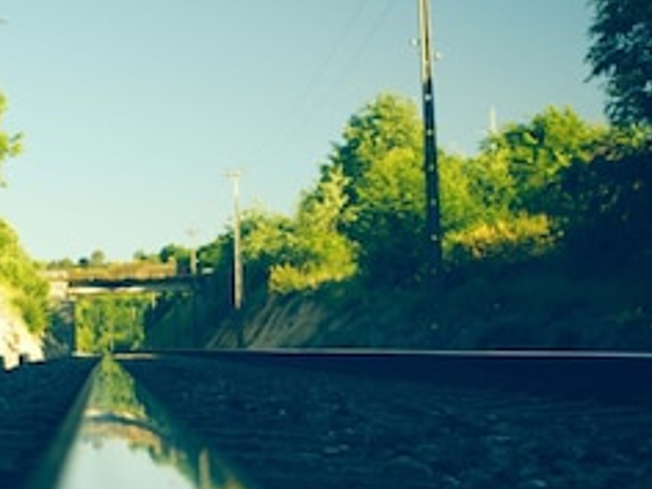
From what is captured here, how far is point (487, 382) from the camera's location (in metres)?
11.7

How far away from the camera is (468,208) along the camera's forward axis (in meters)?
44.7

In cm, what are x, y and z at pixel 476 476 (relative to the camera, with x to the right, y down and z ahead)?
(58, 91, 399)

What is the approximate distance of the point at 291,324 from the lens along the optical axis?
51938mm

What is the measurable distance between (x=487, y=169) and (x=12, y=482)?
52041 millimetres

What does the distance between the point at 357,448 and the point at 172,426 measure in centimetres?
196

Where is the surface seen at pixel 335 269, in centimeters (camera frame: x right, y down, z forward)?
(39, 143, 5434)

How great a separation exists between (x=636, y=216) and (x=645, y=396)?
704 inches

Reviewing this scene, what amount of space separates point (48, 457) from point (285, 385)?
824 cm

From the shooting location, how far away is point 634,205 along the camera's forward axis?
25.3 metres

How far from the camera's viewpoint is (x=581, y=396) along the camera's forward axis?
8.80 m

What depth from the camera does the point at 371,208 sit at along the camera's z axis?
44344mm

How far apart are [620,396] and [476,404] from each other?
43.1 inches

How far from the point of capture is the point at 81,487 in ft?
11.2

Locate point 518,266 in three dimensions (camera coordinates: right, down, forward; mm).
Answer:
(5331, 741, 29963)

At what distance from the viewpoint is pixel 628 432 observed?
5773 mm

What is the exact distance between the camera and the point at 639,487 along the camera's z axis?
368cm
